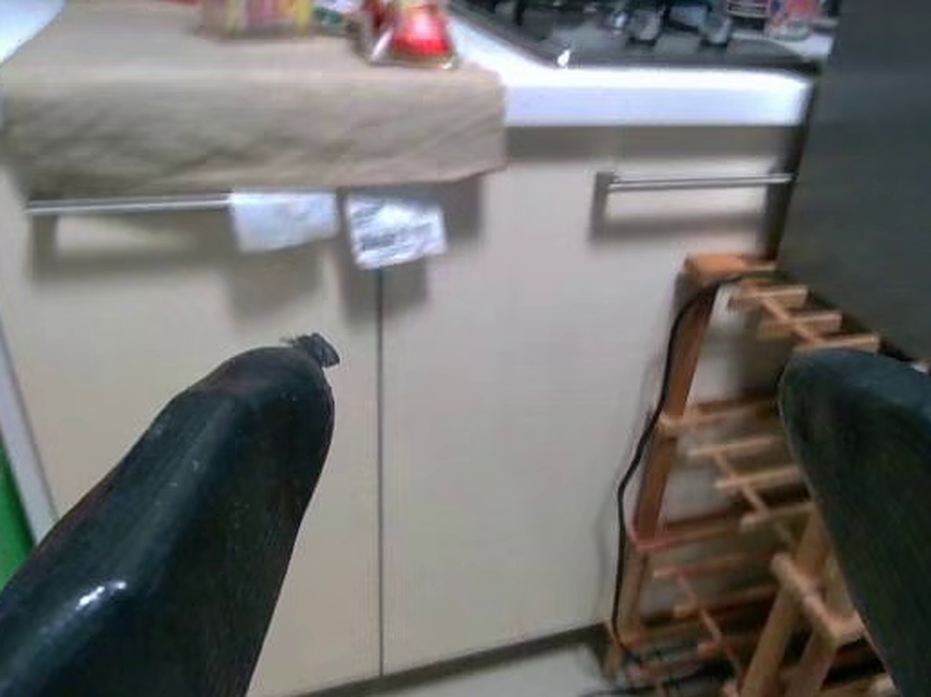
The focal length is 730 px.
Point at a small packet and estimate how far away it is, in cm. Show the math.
Position in the image: (393, 232)
Endpoints: (349, 232), (443, 232)
Apparent size = 443 - 349 = 94 px
Physical size ≈ 7.5 cm
Distance = focal length × physical size / apparent size = 730 × 7.5 / 94 = 58.2 cm
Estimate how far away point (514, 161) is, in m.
0.60
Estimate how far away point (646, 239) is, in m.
0.68
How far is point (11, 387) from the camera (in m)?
0.57
